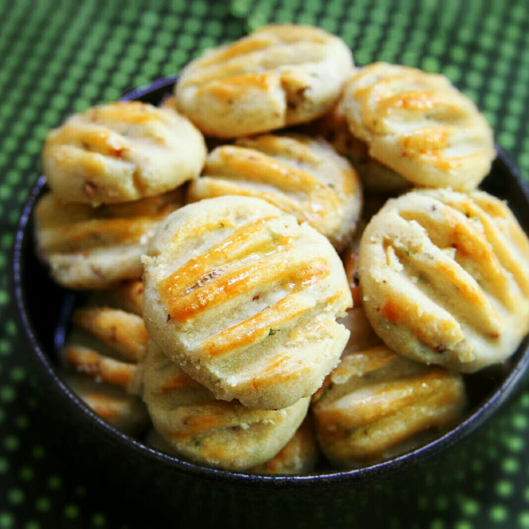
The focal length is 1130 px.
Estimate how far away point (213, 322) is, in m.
0.216
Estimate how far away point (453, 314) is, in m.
0.230
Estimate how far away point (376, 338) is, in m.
0.235
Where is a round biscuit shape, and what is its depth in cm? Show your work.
Position in the image: (246, 300)
Opposite edges: (168, 218), (321, 381)
Span in pixels = sqrt((321 - 168)^2 + (381 - 218)^2) = 224 px
Actual span ≈ 4.3 cm
Distance from the camera = focal length * actual span / span in pixels = 1130 * 4.3 / 224 = 21.7 cm
